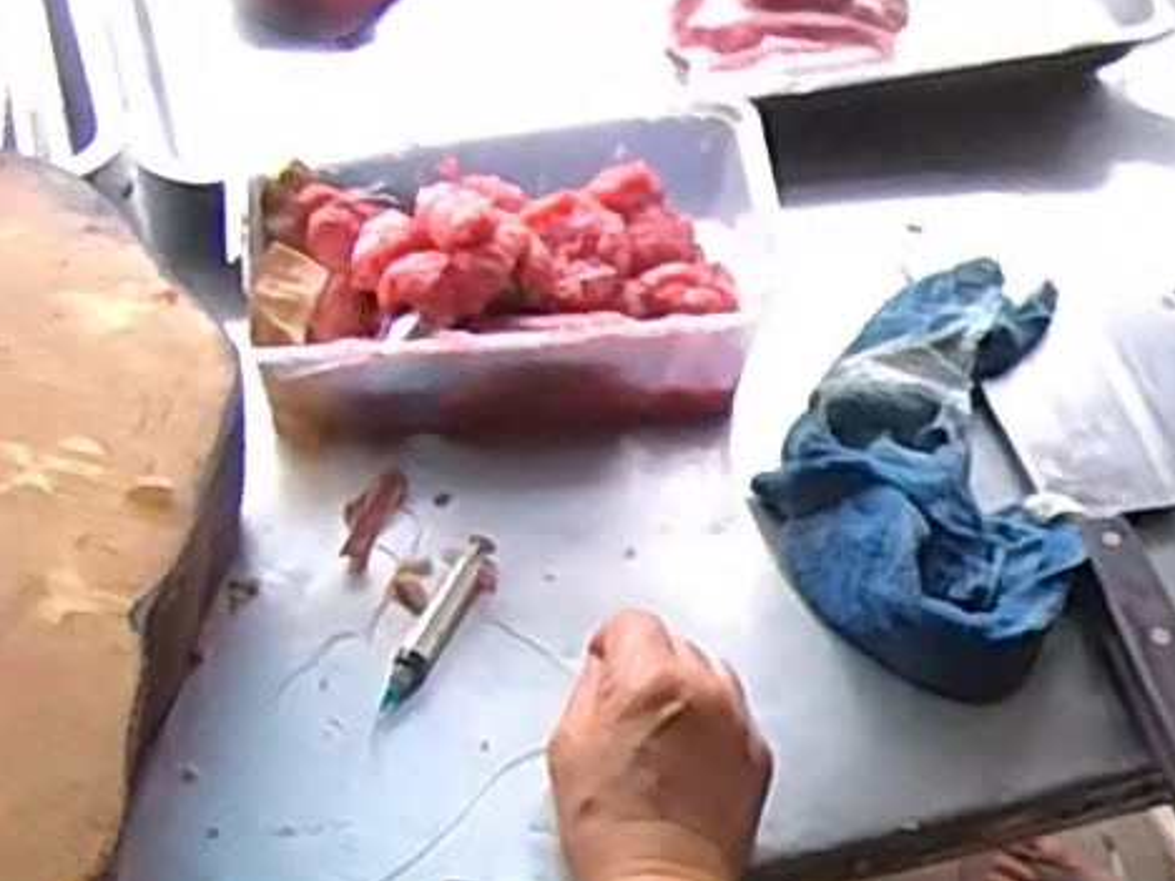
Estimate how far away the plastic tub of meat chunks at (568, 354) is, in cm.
72.4
